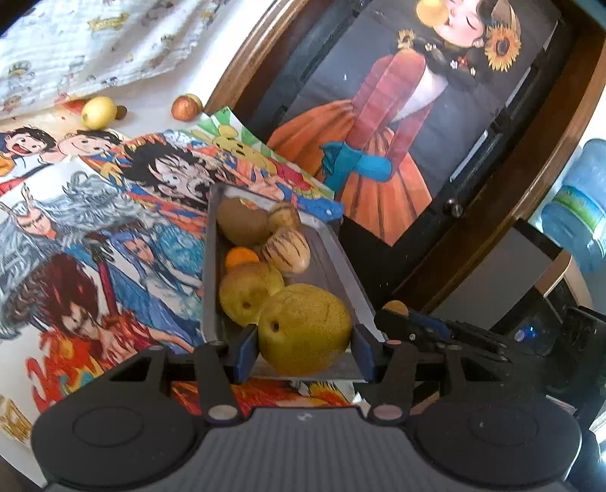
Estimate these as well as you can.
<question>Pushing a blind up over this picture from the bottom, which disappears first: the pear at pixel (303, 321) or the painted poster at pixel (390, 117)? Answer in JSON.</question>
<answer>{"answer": "the pear"}</answer>
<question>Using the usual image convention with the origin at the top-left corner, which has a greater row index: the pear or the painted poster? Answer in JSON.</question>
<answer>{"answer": "the pear"}</answer>
